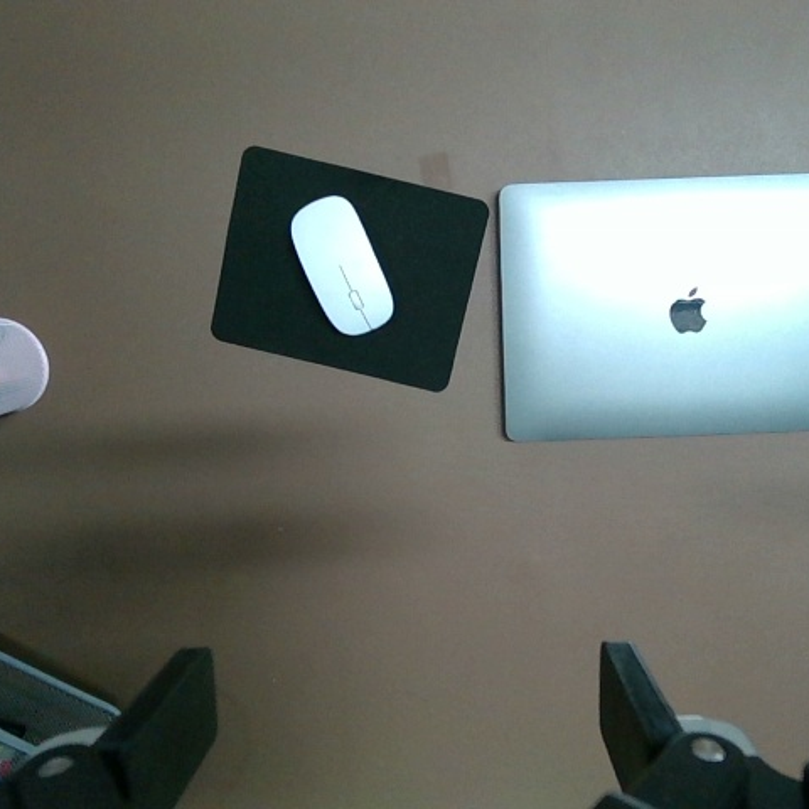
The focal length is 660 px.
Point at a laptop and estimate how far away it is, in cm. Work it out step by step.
Pixel: (676, 307)
Edge pixels: (686, 179), (695, 434)
Span in the image = √((695 − 686)² + (434 − 179)²) = 255 px
Real span ≈ 20.8 cm
Depth = focal length × real span / span in the image = 660 × 20.8 / 255 = 53.8 cm
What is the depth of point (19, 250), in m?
0.540
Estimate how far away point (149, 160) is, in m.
0.528
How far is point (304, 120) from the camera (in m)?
0.522
